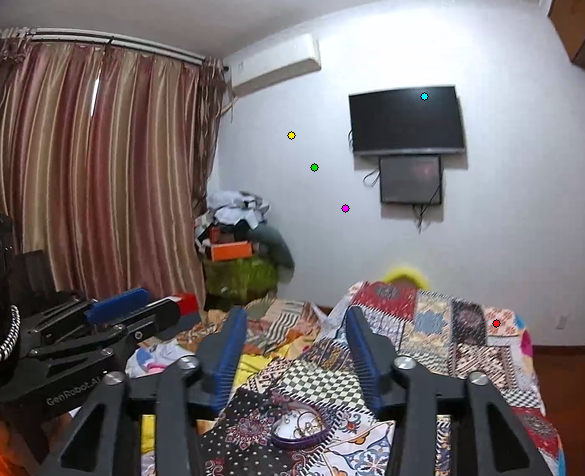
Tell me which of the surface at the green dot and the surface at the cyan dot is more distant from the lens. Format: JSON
{"answer": "surface at the green dot"}
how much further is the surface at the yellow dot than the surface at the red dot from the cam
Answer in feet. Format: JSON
{"answer_ft": 4.0}
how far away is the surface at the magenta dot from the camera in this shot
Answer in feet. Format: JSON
{"answer_ft": 5.7}
